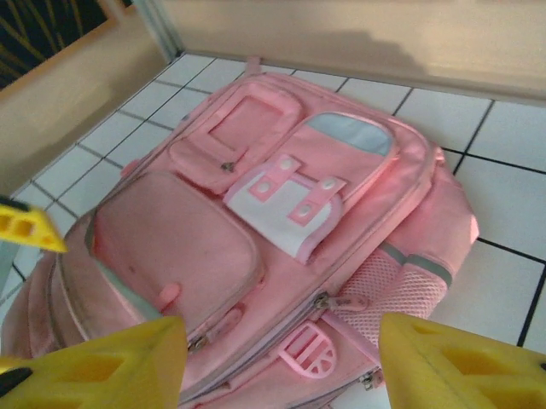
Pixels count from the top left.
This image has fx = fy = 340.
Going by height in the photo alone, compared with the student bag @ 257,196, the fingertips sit lower.
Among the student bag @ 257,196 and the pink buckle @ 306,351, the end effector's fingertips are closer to the pink buckle.
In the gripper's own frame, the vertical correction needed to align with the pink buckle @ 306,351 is 0.122 m down.
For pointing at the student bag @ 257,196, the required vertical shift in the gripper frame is down.
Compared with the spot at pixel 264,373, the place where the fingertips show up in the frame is higher.
